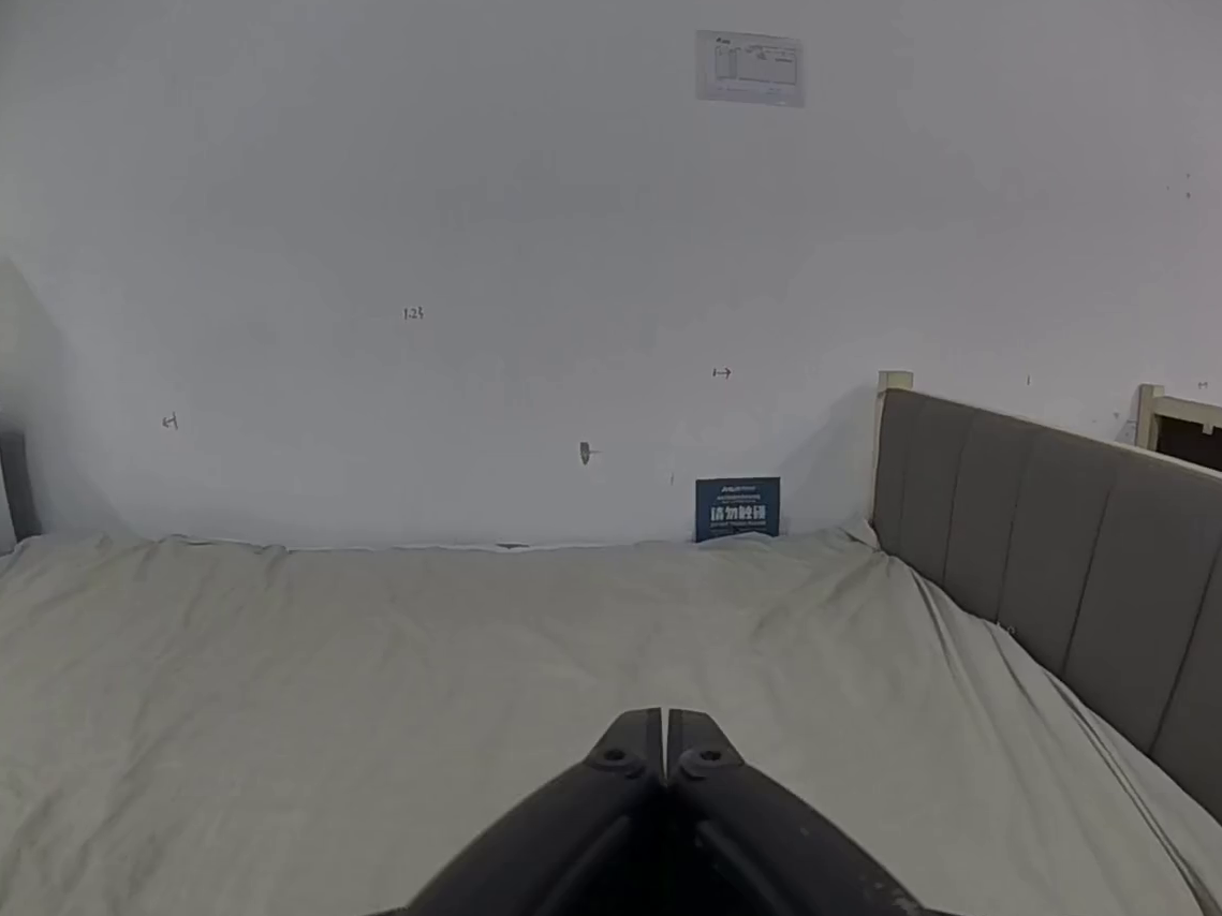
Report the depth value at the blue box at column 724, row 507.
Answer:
About 124.6 cm.
